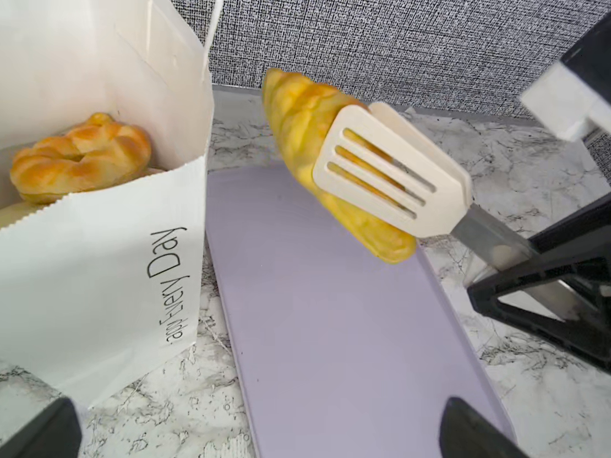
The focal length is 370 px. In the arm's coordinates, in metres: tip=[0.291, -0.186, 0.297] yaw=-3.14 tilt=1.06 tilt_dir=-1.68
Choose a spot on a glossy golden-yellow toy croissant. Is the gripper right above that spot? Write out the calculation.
Glossy golden-yellow toy croissant: at (300, 121)
Going straight down, the gripper lands at: (190, 456)
Gap right in the picture ~ 0.042 m
Gap up in the picture ~ 0.164 m
Picture right, in the arm's axes = (cos(yaw), sin(yaw)) = (cos(-3.14), sin(-3.14)) = (-1.000, -0.002)
Picture up, in the arm's axes = (-sin(yaw), cos(yaw)) = (0.002, -1.000)
Move = gap right * picture right + gap up * picture up = 0.042 * (-1.000, -0.002) + 0.164 * (0.002, -1.000) = (-0.042, -0.164) m
Target = tip + move = (0.291, -0.186) + (-0.042, -0.164) = (0.249, -0.350) m
Distance to move = sqrt((-0.042)**2 + (-0.164)**2) = 0.169 m
Lined up (within 0.02 m)? 0.169 >= 0.02, so no
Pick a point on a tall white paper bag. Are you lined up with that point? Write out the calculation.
Tall white paper bag: at (55, 271)
Going straight down, the gripper lands at: (190, 456)
Gap right in the picture ~ -0.077 m
Gap up in the picture ~ 0.059 m
Picture right, in the arm's axes = (cos(yaw), sin(yaw)) = (cos(-3.14), sin(-3.14)) = (-1.000, -0.002)
Picture up, in the arm's axes = (-sin(yaw), cos(yaw)) = (0.002, -1.000)
Move = gap right * picture right + gap up * picture up = -0.077 * (-1.000, -0.002) + 0.059 * (0.002, -1.000) = (0.077, -0.059) m
Target = tip + move = (0.291, -0.186) + (0.077, -0.059) = (0.368, -0.245) m
Distance to move = sqrt(0.077**2 + (-0.059)**2) = 0.097 m
Lined up (within 0.02 m)? 0.097 >= 0.02, so no
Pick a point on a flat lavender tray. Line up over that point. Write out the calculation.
Flat lavender tray: at (341, 326)
Going straight down, the gripper lands at: (190, 456)
Gap right in the picture ~ 0.157 m
Gap up in the picture ~ 0.116 m
Picture right, in the arm's axes = (cos(yaw), sin(yaw)) = (cos(-3.14), sin(-3.14)) = (-1.000, -0.002)
Picture up, in the arm's axes = (-sin(yaw), cos(yaw)) = (0.002, -1.000)
Move = gap right * picture right + gap up * picture up = 0.157 * (-1.000, -0.002) + 0.116 * (0.002, -1.000) = (-0.157, -0.116) m
Target = tip + move = (0.291, -0.186) + (-0.157, -0.116) = (0.134, -0.302) m
Distance to move = sqrt((-0.157)**2 + (-0.116)**2) = 0.195 m
Already lined up (within 0.02 m)? 0.195 >= 0.02, so no
